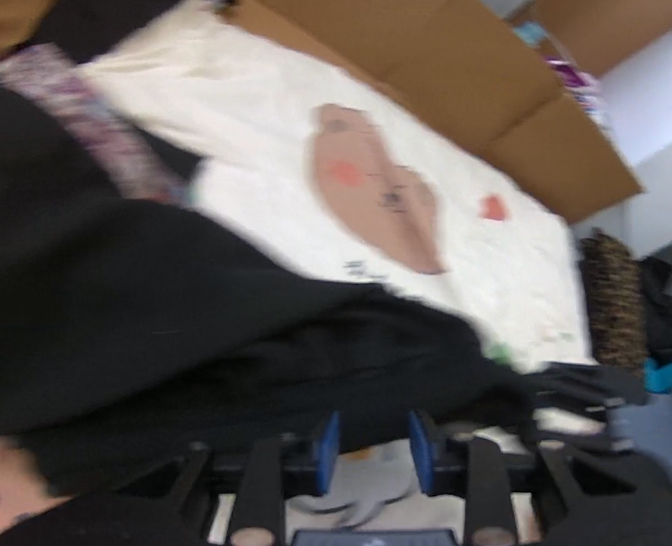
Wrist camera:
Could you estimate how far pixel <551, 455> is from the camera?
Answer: Around 80 mm.
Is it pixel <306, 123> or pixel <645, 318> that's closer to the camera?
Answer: Pixel <306, 123>.
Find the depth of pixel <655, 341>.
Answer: Around 678 mm.
